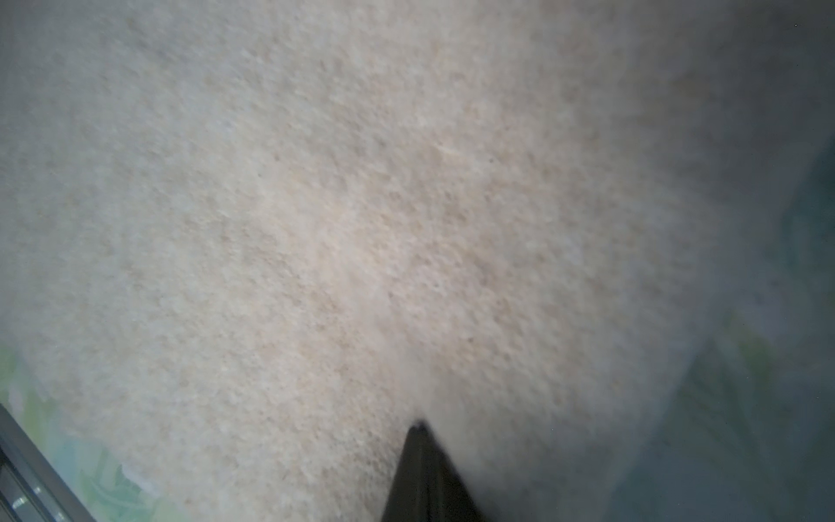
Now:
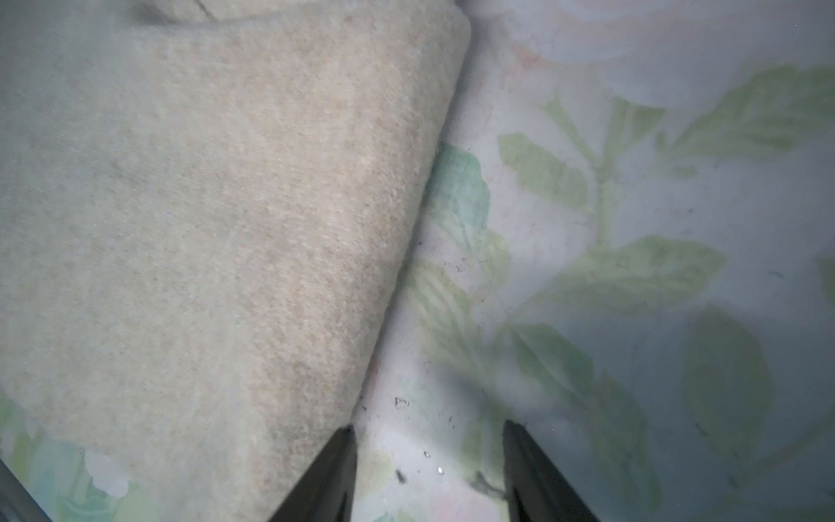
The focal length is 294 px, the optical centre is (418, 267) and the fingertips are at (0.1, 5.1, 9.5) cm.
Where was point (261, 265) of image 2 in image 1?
[415, 253]
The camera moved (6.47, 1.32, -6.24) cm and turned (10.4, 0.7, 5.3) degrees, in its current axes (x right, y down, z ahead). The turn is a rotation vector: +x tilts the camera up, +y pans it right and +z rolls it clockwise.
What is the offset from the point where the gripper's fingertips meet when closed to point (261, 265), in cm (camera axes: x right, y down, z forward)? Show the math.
Same point in image 1: (415, 253)
Lens distortion: small
Without the rotation = (415, 253) rotated by (-10.4, -0.7, -5.3) degrees = (413, 307)
Disparity in x = 413 - 261 = 152 px
Pixels from centre = 413 - 418 = -5 px
Depth = (focal length * move right - pixels from centre * move ahead) / disparity = (294 * 6.47 - (-5) * (-6.24)) / 152 = (1902.18 - 31.2) / 152 = 1870.98 / 152 = 12.3 cm
Right of the camera = (x - centre x) * depth / focal length = (261 - 418) * 12.3 / 294 = -6.6 cm
Down from the camera = (y - centre y) * depth / focal length = (265 - 267) * 12.3 / 294 = -0.1 cm
From the fingertips = (right, down, depth) - fingertips = (-6.6, -0.1, 12.3) - (0.1, 5.1, 9.5) = (-6.7, -5.2, 2.8) cm
If I closed now, would that point be between the fingertips? no
